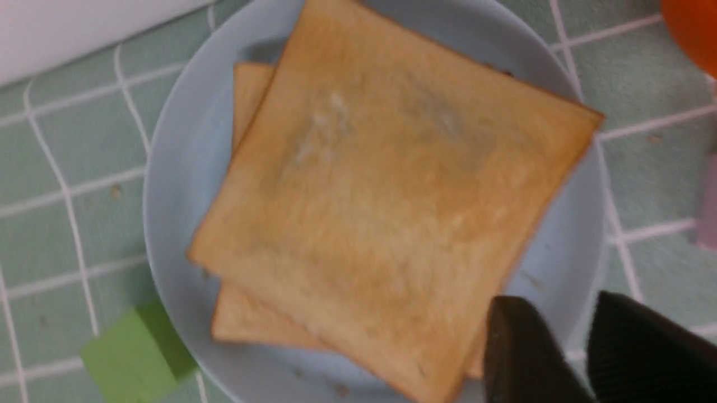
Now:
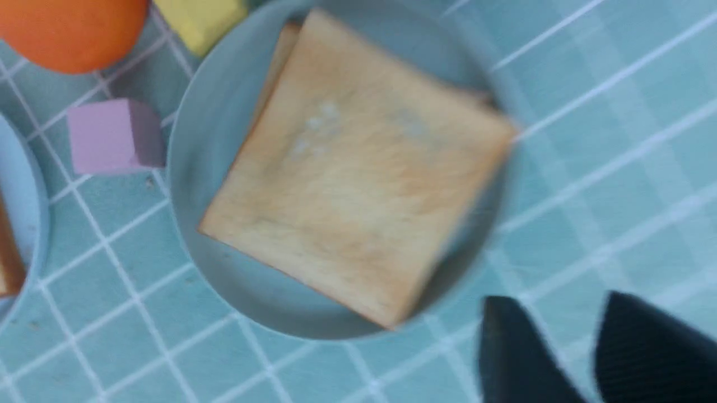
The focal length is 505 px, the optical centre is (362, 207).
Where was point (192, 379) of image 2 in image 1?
out of view
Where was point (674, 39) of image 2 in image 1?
out of view
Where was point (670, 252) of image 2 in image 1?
out of view
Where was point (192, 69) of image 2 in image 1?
out of view
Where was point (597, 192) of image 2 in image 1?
out of view
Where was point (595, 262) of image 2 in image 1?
out of view
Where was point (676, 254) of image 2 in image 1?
out of view
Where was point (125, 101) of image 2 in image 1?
out of view
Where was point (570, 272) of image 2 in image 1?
out of view
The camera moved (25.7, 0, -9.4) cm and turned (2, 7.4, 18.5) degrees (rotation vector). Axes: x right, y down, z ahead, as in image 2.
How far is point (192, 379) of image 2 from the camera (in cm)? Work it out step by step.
Same point in image 1: out of view, so can't triangulate
Depth by eye ≈ 31.6 cm
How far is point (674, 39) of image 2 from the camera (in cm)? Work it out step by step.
Same point in image 1: out of view, so can't triangulate
Depth by eye ≈ 28.4 cm
